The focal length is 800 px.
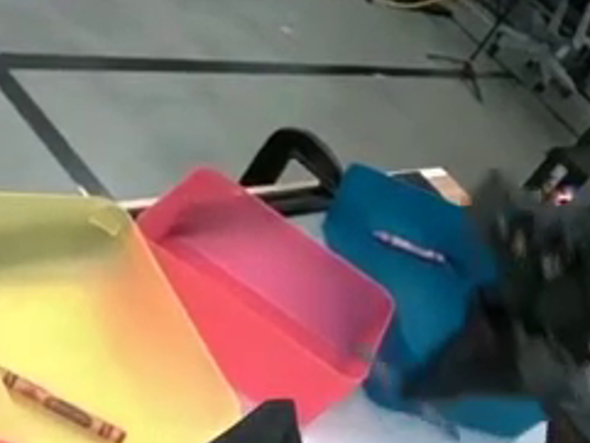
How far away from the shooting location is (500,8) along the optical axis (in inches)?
211.75

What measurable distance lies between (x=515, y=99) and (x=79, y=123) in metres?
3.62

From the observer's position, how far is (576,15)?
4.99m

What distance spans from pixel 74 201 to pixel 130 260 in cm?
5.3

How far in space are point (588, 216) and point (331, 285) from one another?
29.0 cm

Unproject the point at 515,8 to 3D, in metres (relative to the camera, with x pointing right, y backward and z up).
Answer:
(1.483, -5.358, 1.414)

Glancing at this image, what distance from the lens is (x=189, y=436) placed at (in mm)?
446

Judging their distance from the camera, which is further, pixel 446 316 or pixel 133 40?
pixel 133 40

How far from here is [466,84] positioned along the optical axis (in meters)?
4.99

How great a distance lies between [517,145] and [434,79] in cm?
62.1

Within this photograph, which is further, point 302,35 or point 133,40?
point 302,35

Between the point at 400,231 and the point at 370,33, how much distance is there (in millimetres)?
4005

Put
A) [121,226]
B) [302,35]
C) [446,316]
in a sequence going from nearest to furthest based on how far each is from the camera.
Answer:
[121,226] < [446,316] < [302,35]

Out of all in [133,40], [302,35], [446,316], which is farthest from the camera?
[302,35]

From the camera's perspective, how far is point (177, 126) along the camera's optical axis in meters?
2.66

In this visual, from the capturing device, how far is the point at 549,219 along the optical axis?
16.08 inches

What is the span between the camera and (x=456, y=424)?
68.6 cm

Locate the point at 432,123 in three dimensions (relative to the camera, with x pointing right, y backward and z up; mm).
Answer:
(713, -4104, 496)

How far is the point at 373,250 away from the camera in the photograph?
840 mm

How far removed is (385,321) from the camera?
2.027 ft

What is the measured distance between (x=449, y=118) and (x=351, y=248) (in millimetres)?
3644

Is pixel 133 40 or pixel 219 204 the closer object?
pixel 219 204

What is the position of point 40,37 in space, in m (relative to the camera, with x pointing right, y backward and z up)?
(-0.795, -2.624, 0.571)
